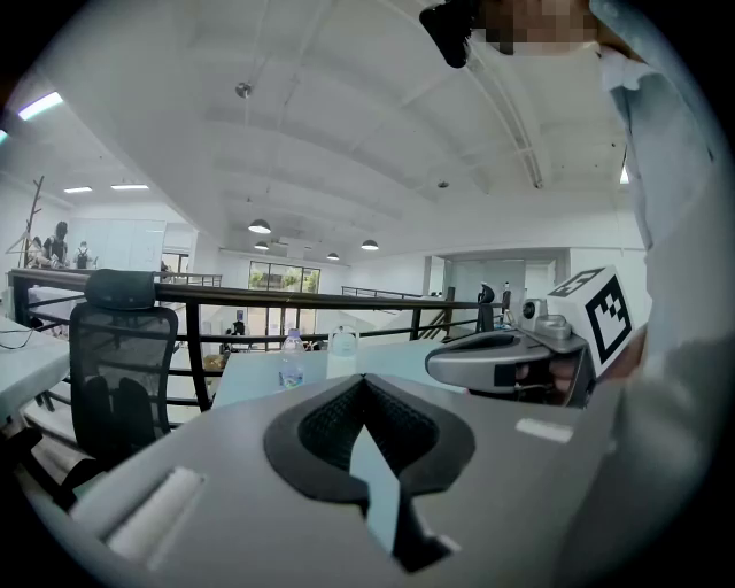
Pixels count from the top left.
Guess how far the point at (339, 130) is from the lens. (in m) I'd estimate 2.386 m.
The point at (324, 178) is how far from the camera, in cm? Somewhere near 373.9 cm.
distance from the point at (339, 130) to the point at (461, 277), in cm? It comes to 498.8 cm.
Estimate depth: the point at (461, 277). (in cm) It's roughly 499.1 cm from the lens.
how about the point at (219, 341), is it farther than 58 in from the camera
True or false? false
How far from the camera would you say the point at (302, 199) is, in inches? It's 175.2 in away.
